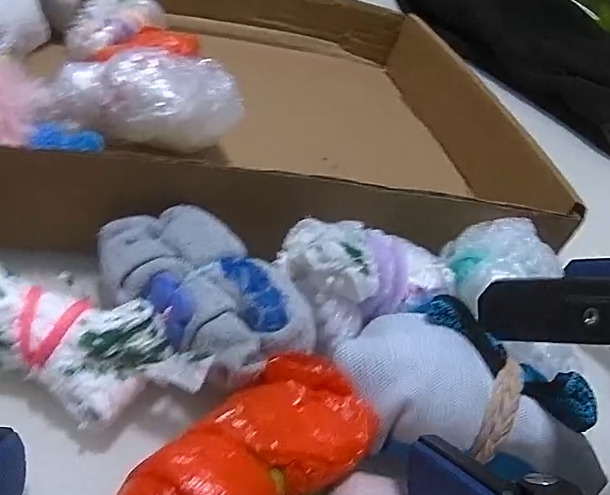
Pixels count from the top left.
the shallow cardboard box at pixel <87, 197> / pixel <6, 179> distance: 1.1 inches.
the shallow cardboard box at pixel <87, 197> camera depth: 7.8 inches.
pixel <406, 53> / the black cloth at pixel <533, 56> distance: 6.3 inches.
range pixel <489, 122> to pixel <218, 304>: 8.6 inches.
